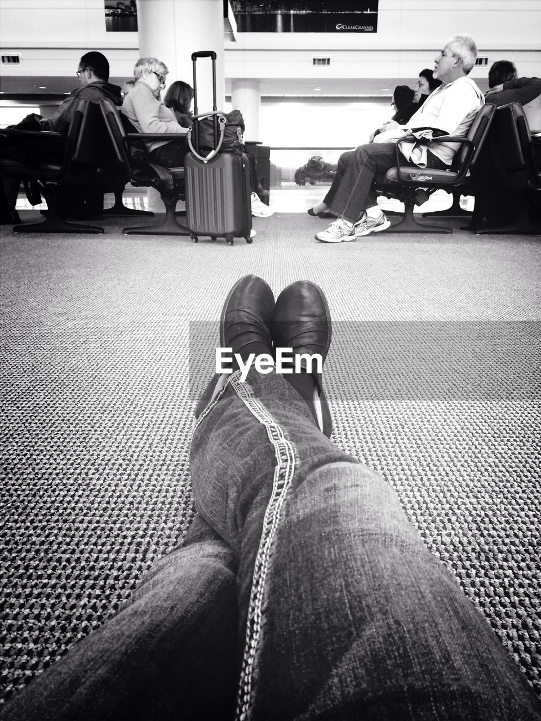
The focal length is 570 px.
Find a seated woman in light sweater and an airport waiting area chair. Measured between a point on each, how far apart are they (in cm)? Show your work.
Seated woman in light sweater: at (167, 123), depth ≈ 356.6 cm
Airport waiting area chair: at (146, 171), depth ≈ 359.7 cm
Difference in the image plane ≈ 32.4 cm
Depth difference = 359.7 - 356.6 = 3.1 cm
Straight-line distance = √(difference in the image plane² + depth difference²) = √(32.4² + 3.1²) = 32.5 cm
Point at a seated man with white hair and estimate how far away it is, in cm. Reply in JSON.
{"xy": [383, 154], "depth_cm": 353.4}
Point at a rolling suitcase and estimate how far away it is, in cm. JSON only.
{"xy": [216, 182], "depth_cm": 330.6}
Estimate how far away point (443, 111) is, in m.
3.442
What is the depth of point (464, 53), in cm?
340.6
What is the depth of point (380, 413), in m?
1.521
